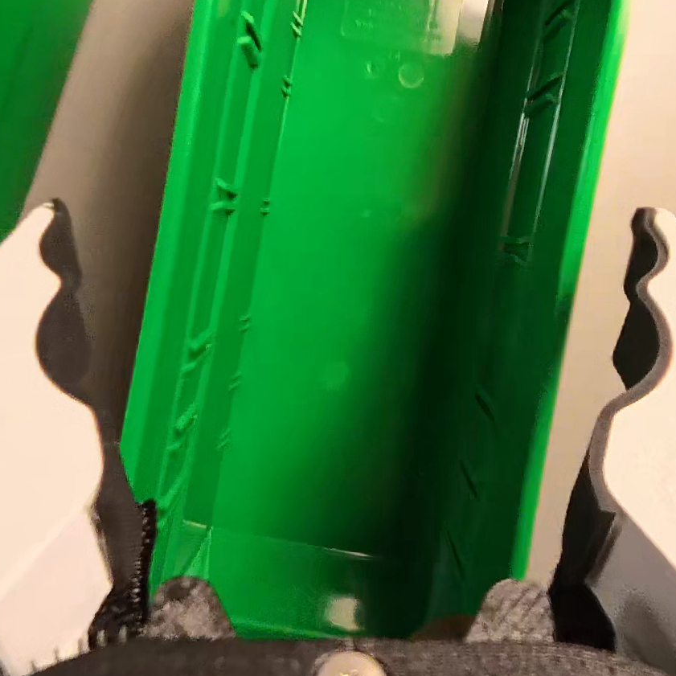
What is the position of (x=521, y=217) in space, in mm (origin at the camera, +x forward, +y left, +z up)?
(180, -53, 36)

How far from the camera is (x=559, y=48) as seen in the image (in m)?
0.167

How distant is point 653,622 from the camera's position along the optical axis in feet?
0.225

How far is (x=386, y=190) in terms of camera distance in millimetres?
231

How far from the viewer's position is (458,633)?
7.25 inches

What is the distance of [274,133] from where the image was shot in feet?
0.729

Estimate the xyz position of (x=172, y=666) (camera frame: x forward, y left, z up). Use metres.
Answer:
(0.057, 0.013, -0.025)

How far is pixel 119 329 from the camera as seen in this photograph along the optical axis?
29.2 cm

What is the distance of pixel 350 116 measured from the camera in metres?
0.227

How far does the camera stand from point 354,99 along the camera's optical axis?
226mm

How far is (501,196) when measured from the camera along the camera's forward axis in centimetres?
19.8
